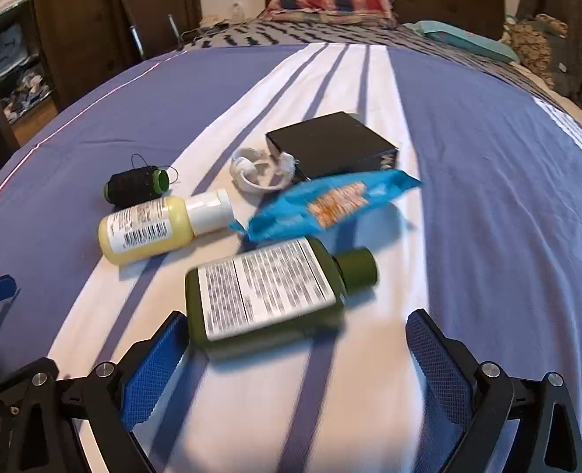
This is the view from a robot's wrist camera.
### Along the camera's optical axis, how much farther is the spot at (334, 53) than the matte black box near (330, 146)?
30.2cm

### Straight-line distance, the matte black box near (330, 146) to the pale yellow bottle near (156, 227)?
11.9cm

### The flat dark green bottle near (270, 293) and the pale yellow bottle near (156, 227): which one is nearer to the camera?
The flat dark green bottle

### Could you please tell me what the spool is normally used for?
Holding sewing thread

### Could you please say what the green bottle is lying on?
A striped cloth

### Tell me the distance from the camera to the point near (493, 214).
15.3cm

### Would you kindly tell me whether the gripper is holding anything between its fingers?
No, it isn't

